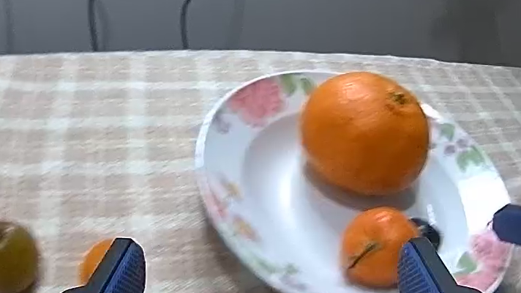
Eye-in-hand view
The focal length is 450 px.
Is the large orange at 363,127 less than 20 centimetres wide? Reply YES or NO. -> YES
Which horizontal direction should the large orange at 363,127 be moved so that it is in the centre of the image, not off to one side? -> left
